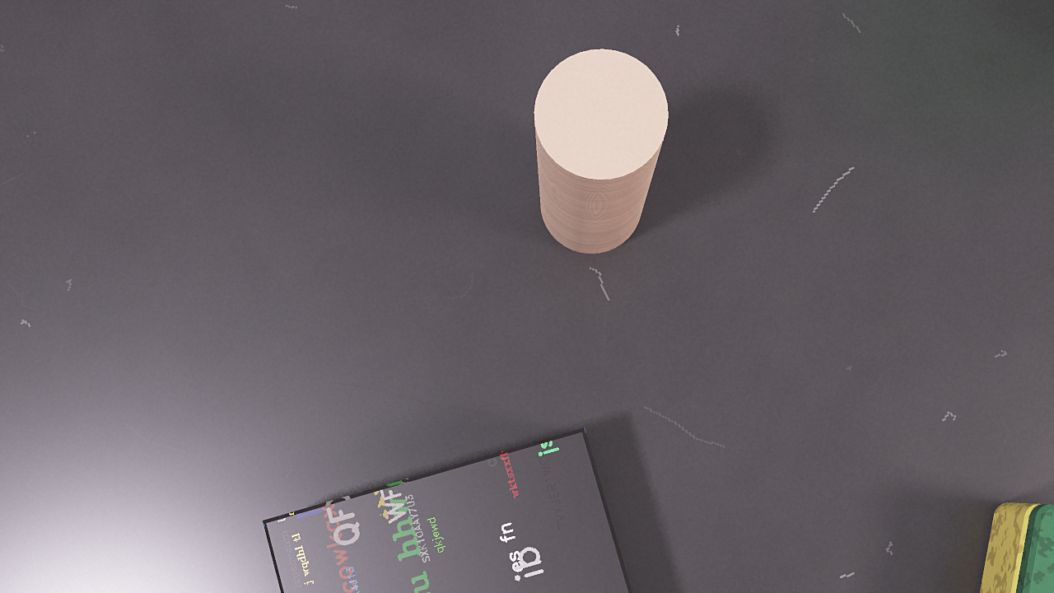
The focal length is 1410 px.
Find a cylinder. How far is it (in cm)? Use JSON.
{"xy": [597, 147], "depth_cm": 24.9}
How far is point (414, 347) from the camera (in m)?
0.326
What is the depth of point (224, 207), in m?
0.331
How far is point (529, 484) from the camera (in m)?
0.292
